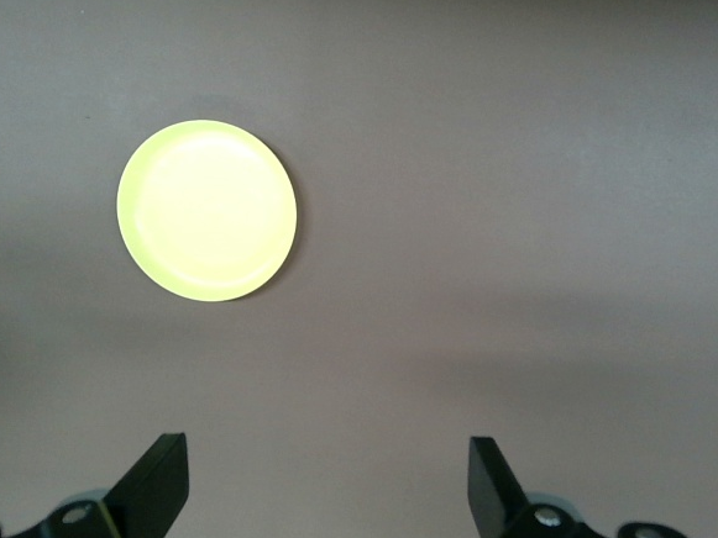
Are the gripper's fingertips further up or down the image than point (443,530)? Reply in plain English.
In the image, the gripper's fingertips appear further up.
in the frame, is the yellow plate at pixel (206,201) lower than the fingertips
No.
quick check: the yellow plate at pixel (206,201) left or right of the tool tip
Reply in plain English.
Left for the yellow plate at pixel (206,201).
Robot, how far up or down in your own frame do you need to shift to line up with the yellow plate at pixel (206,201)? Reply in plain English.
Approximately 0.096 m up.
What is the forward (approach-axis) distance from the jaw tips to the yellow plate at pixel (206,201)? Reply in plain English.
Around 0.351 m to go.
